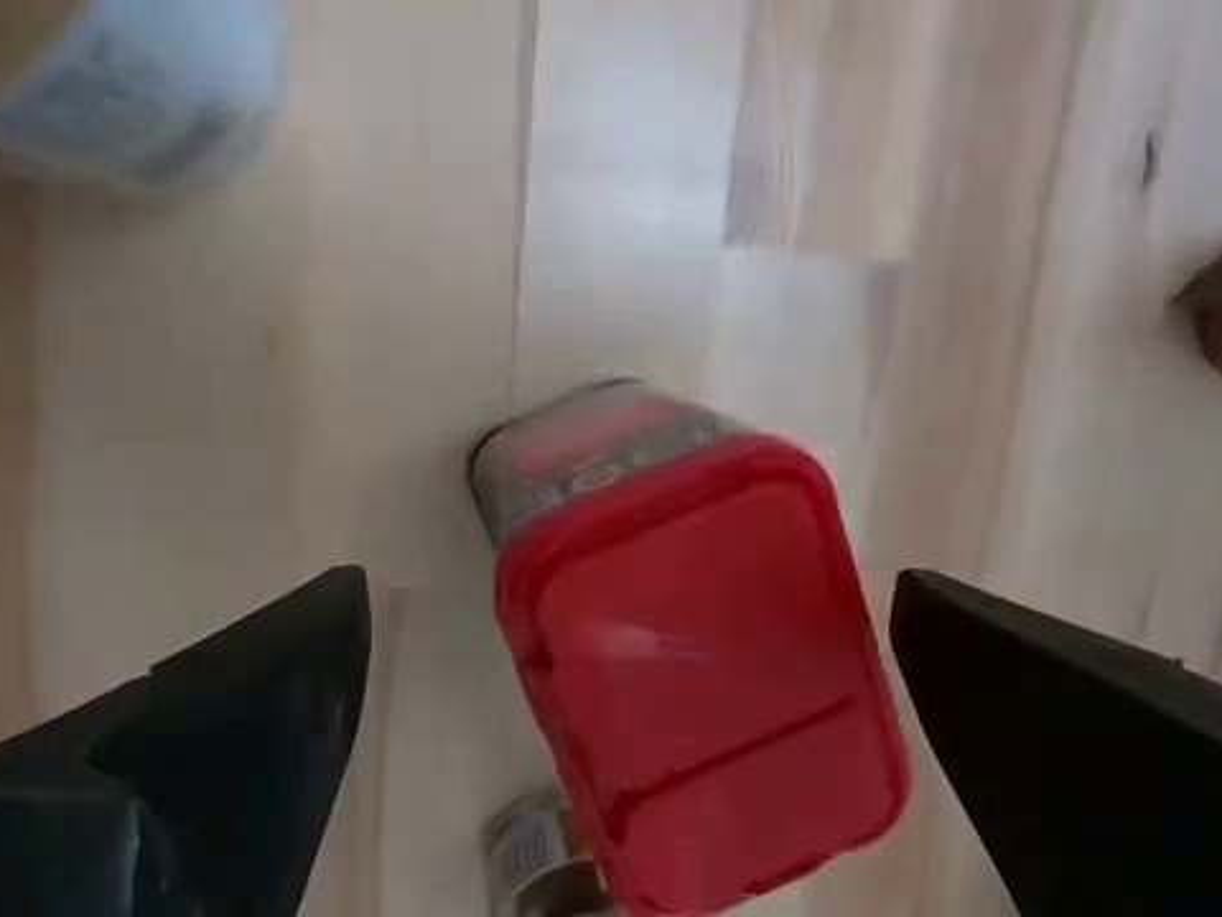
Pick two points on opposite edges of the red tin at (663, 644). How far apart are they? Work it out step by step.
True size ≈ 4.7 cm
Edges: (530, 697), (855, 569)
Apparent size = √((855 − 530)² + (697 − 569)²) = 349 px
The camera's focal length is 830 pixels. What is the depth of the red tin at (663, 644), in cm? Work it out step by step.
Distance from the camera = focal length × true size / apparent size = 830 × 4.7 / 349 = 11.2 cm
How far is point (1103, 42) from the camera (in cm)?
18.7
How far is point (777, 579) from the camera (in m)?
0.110
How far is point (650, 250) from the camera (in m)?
0.182
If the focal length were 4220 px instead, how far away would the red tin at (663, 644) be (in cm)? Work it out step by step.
Distance from the camera = focal length × true size / apparent size = 4220 × 4.7 / 349 = 56.8 cm
